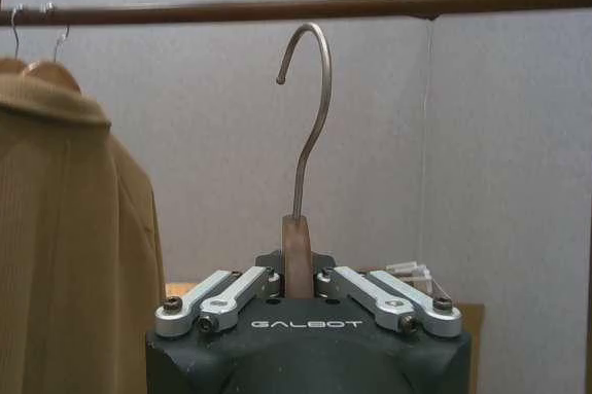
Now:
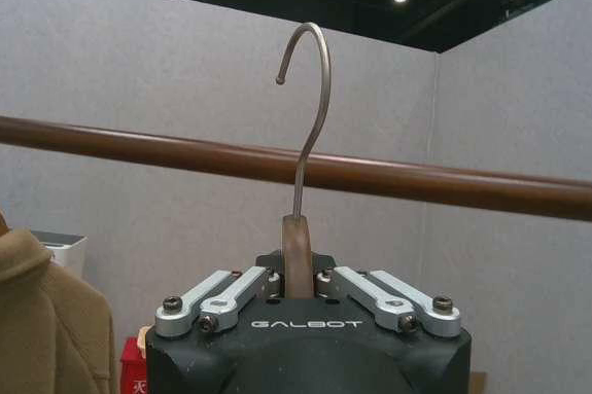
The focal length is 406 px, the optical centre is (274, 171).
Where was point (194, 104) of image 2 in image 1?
[203, 80]
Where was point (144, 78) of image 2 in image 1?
[157, 58]
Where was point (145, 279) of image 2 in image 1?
[166, 242]
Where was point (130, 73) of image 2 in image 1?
[144, 54]
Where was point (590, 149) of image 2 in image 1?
[559, 85]
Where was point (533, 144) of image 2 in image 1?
[511, 88]
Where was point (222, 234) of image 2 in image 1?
[235, 198]
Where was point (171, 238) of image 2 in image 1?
[188, 204]
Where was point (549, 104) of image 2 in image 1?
[523, 50]
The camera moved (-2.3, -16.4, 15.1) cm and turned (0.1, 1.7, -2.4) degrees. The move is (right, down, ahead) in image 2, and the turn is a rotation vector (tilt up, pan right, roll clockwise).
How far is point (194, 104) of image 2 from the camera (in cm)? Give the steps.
Match in image 1: (203, 80)
Lens distortion: small
With the camera's turn undone = (203, 80) rotated by (-0.1, -1.7, 2.4) degrees = (194, 77)
Disparity in y = 77 - 104 = -27 px
Pixels from centre = 77 - 171 = -94 px
Depth = (focal length · move down - pixels from centre · move ahead) / disparity = (406 · (-16.4) - (-94) · 15.1) / (-27) = (-6658.4 - (-1419.4)) / (-27) = -5239 / (-27) = 194.0 cm
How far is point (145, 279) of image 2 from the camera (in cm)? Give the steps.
Match in image 1: (166, 242)
Lens distortion: small
With the camera's turn undone = (166, 242) rotated by (-0.1, -1.7, 2.4) degrees = (150, 238)
Disparity in y = 238 - 279 = -41 px
Pixels from centre = 238 - 171 = 67 px
Depth = (focal length · move down - pixels from centre · move ahead) / disparity = (406 · (-16.4) - 67 · 15.1) / (-41) = (-6658.4 - 1011.7) / (-41) = -7670.1 / (-41) = 187.1 cm
